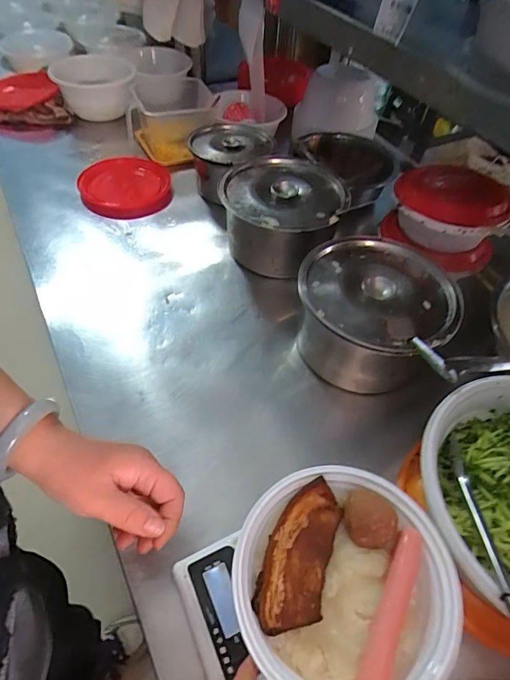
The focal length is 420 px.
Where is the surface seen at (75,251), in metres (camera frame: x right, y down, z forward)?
(-0.297, -0.146, 0.701)

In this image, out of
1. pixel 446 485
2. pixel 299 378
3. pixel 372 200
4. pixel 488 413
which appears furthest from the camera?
pixel 372 200

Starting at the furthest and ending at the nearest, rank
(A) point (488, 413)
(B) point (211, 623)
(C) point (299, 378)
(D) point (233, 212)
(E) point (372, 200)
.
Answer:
(E) point (372, 200)
(D) point (233, 212)
(C) point (299, 378)
(A) point (488, 413)
(B) point (211, 623)

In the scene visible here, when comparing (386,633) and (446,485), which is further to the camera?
(446,485)

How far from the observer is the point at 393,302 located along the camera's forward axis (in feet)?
1.67

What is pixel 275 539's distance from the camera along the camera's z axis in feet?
1.11

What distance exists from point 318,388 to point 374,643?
29.8 centimetres

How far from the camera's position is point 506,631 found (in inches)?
15.50

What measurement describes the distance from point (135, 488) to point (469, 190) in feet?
2.20

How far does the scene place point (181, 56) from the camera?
1238 mm

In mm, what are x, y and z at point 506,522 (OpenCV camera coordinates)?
(217, 157, 366)

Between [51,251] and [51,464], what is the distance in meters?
0.49

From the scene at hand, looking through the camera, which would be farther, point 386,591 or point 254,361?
point 254,361

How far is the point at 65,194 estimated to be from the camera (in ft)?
2.68

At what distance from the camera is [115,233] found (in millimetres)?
734

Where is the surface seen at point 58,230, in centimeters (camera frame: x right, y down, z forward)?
(-33.7, -18.8, 72.8)

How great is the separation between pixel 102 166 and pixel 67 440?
2.369ft

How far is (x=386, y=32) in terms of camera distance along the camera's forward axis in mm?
492

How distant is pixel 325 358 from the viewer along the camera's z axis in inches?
21.08

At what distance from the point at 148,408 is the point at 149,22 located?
4.265ft

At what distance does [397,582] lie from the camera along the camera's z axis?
1.079ft

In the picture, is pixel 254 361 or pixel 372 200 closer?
pixel 254 361

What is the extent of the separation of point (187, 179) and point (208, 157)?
17.0 cm
